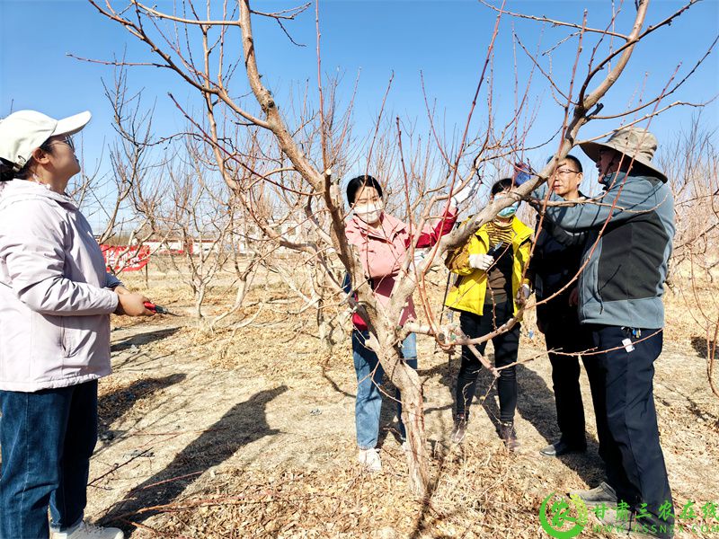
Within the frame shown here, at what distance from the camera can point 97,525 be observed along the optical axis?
1990 millimetres

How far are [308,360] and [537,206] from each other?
3.87m

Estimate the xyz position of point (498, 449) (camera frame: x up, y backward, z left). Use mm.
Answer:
(-1167, -2611, -899)

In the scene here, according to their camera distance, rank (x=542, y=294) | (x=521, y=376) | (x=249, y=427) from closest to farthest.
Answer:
(x=542, y=294) → (x=249, y=427) → (x=521, y=376)

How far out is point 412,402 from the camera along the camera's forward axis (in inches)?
76.5

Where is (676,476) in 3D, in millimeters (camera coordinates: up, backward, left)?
(-1284, -2500, -1964)

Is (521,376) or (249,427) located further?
(521,376)

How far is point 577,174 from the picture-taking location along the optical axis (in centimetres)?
238

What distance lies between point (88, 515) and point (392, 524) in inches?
64.4

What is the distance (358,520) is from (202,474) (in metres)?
1.11

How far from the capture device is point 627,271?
1.85 metres

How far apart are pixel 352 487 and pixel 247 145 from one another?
4.42 m

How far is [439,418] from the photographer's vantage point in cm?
329

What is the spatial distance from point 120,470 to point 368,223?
2285 mm

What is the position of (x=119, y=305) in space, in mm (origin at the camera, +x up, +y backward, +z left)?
(-151, -1674, 994)

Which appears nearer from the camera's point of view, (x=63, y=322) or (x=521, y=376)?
(x=63, y=322)

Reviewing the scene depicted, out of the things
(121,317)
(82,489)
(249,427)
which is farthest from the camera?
(121,317)

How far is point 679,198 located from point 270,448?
8.72 m

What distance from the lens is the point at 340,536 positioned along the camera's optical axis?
6.09ft

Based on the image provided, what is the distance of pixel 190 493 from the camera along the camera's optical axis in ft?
7.45

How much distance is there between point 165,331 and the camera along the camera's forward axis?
7.13 metres

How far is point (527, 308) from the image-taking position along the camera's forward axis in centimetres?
159

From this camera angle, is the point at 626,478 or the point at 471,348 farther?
the point at 626,478
